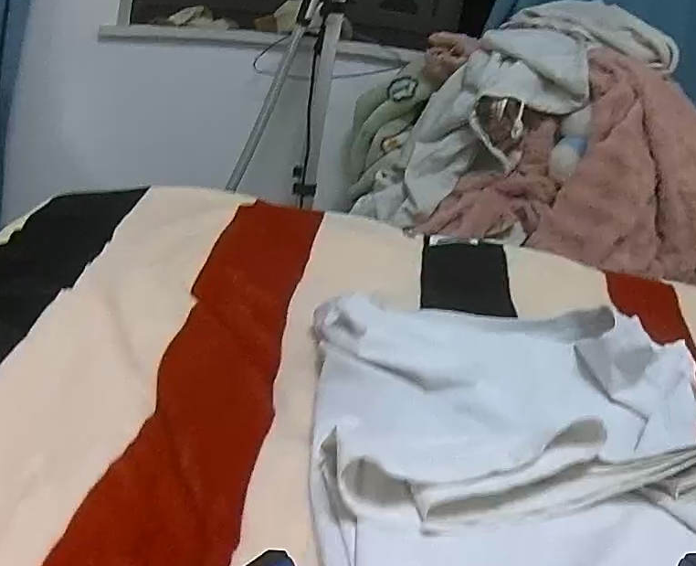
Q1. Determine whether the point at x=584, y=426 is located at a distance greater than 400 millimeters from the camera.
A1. No.

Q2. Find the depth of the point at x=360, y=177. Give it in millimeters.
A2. It's 1652 millimeters away.

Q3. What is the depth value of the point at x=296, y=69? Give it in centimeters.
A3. The camera is 160.6 centimeters from the point at x=296, y=69.

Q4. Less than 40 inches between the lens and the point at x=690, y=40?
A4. No.

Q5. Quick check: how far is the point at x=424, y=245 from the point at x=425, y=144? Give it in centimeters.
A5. 69.6 centimeters or so.

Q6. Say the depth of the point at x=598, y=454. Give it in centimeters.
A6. It's 32.1 centimeters away.

